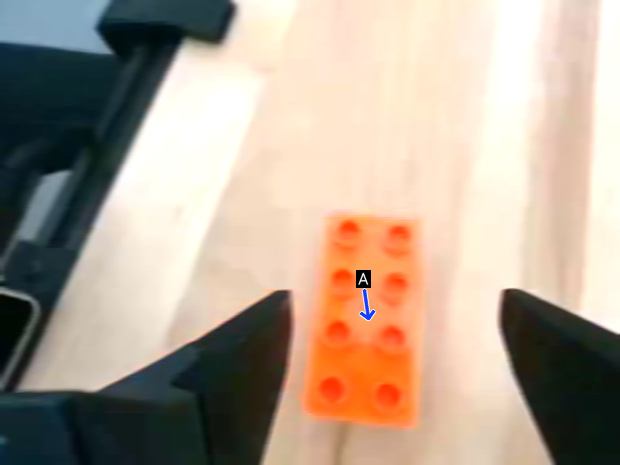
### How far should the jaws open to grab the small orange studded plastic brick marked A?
3.2cm

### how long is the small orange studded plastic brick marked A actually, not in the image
6.3cm

